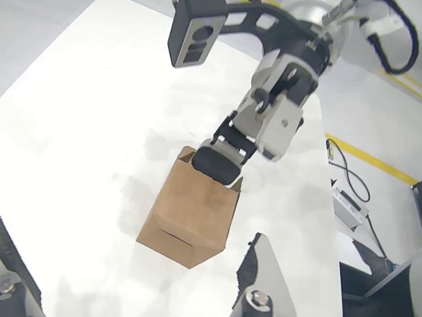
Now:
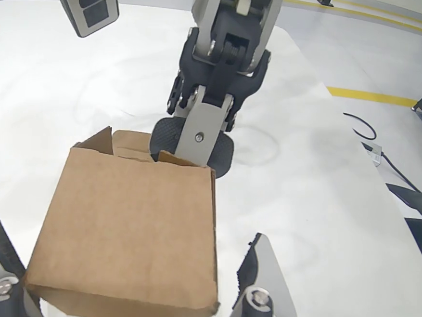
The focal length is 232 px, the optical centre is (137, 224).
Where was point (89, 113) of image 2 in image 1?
[165, 125]
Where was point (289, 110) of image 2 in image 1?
[294, 165]
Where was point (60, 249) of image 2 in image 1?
[173, 208]
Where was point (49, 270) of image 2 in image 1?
[168, 214]
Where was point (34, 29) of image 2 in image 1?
[135, 36]
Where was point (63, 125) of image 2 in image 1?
[147, 128]
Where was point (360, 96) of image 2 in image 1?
[370, 161]
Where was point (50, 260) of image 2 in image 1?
[169, 211]
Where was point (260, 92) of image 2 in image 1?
[279, 146]
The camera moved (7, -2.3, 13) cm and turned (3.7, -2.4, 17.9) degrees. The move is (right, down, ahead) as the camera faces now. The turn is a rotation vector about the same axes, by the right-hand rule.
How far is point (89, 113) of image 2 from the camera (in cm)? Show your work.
Match in image 1: (165, 125)
Lens distortion: small
Corrected for the turn = (165, 125) rotated by (-3.7, 2.4, -17.9) degrees = (145, 137)
Disparity in x = 145 - 89 = 56 px
Pixels from centre = 145 - 137 = 8 px
Depth = (focal length * move right - pixels from centre * move ahead) / disparity = (232 * 7 - 8 * 13) / 56 = (1624 - 104) / 56 = 1520 / 56 = 27.1 cm
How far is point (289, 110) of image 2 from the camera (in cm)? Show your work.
Match in image 1: (294, 165)
Lens distortion: too large to triangulate
Estimated depth: about 29.8 cm
